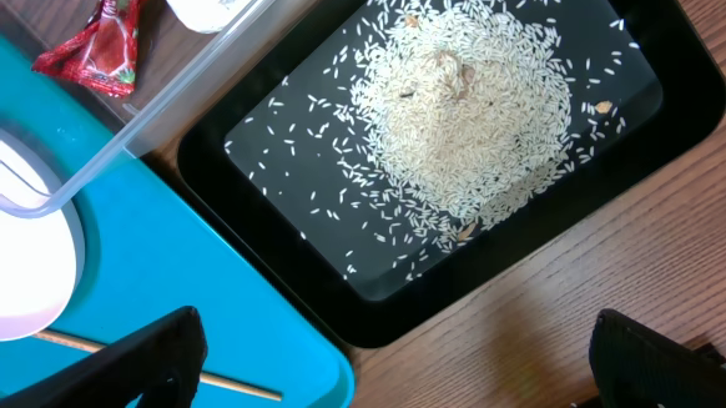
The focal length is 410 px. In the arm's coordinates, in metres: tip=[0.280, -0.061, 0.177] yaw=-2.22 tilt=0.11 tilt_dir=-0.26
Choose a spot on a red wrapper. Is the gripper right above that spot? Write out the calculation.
Red wrapper: at (92, 60)
Going straight down, the gripper lands at: (409, 146)
Offset right in the image ≈ -0.201 m
Offset up in the image ≈ 0.055 m
Image right, in the arm's axes = (cos(yaw), sin(yaw)) = (cos(-2.22), sin(-2.22)) = (-0.605, -0.797)
Image up, in the arm's axes = (-sin(yaw), cos(yaw)) = (0.797, -0.605)
Move = offset right × image right + offset up × image up = -0.201 × (-0.605, -0.797) + 0.055 × (0.797, -0.605) = (0.165, 0.127) m
New position = tip + move = (0.280, -0.061) + (0.165, 0.127) = (0.445, 0.066) m
Distance to move = √(0.165² + 0.127²) = 0.208 m
Lined up (within 0.02 m)? 0.208 ≥ 0.02, so no
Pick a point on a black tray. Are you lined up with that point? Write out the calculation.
Black tray: at (372, 306)
Going straight down, the gripper lands at: (409, 146)
Offset right in the image ≈ -0.026 m
Offset up in the image ≈ -0.126 m
Image right, in the arm's axes = (cos(yaw), sin(yaw)) = (cos(-2.22), sin(-2.22)) = (-0.605, -0.797)
Image up, in the arm's axes = (-sin(yaw), cos(yaw)) = (0.797, -0.605)
Move = offset right × image right + offset up × image up = -0.026 × (-0.605, -0.797) + (-0.126) × (0.797, -0.605) = (-0.085, 0.097) m
New position = tip + move = (0.280, -0.061) + (-0.085, 0.097) = (0.195, 0.036) m
Distance to move = √((-0.085)² + 0.097²) = 0.129 m
Lined up (within 0.02 m)? 0.129 ≥ 0.02, so no
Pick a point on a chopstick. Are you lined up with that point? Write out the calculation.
Chopstick: at (59, 338)
Going straight down, the gripper lands at: (409, 146)
Offset right in the image ≈ -0.292 m
Offset up in the image ≈ -0.170 m
Image right, in the arm's axes = (cos(yaw), sin(yaw)) = (cos(-2.22), sin(-2.22)) = (-0.605, -0.797)
Image up, in the arm's axes = (-sin(yaw), cos(yaw)) = (0.797, -0.605)
Move = offset right × image right + offset up × image up = -0.292 × (-0.605, -0.797) + (-0.170) × (0.797, -0.605) = (0.041, 0.336) m
New position = tip + move = (0.280, -0.061) + (0.041, 0.336) = (0.321, 0.275) m
Distance to move = √(0.041² + 0.336²) = 0.338 m
Lined up (within 0.02 m)? 0.338 ≥ 0.02, so no
